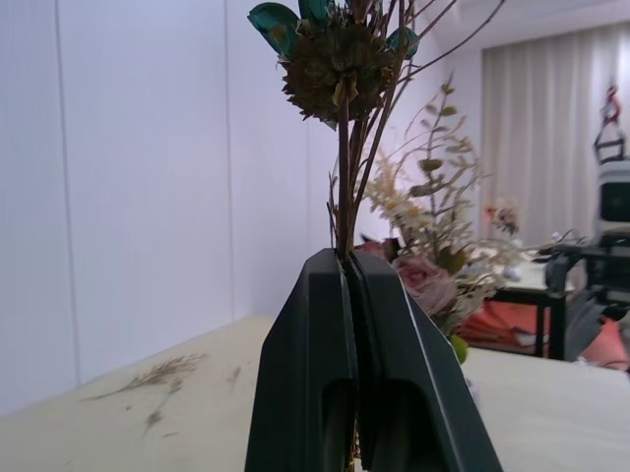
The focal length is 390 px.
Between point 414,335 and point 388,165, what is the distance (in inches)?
11.85

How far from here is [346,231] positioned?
0.323 ft

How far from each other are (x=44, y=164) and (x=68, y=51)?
185 millimetres

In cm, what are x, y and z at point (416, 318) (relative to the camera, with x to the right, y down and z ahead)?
(1.9, 1.4, 6.9)

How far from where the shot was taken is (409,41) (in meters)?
0.106

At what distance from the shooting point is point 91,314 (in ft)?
2.186

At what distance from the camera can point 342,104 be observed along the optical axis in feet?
0.320

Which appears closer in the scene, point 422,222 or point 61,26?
point 422,222

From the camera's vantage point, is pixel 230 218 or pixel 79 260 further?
pixel 230 218

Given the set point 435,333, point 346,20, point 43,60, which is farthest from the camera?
point 43,60

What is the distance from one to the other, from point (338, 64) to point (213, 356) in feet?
2.401

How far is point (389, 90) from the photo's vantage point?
103 millimetres

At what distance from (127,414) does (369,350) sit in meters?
0.586

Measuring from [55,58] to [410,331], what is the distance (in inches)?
28.55

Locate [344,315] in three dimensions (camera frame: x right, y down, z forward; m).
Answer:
(0.006, 0.014, 0.068)

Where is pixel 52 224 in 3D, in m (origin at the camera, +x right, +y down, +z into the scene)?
(-0.404, -0.021, 0.610)

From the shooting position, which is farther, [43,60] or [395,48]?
[43,60]

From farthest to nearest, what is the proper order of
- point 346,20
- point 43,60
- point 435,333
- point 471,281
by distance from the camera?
1. point 43,60
2. point 471,281
3. point 346,20
4. point 435,333

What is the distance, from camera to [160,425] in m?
0.508

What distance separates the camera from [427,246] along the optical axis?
311 millimetres

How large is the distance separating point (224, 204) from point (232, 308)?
0.276 meters

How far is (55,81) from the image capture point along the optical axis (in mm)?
594

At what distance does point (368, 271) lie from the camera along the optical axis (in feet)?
0.257
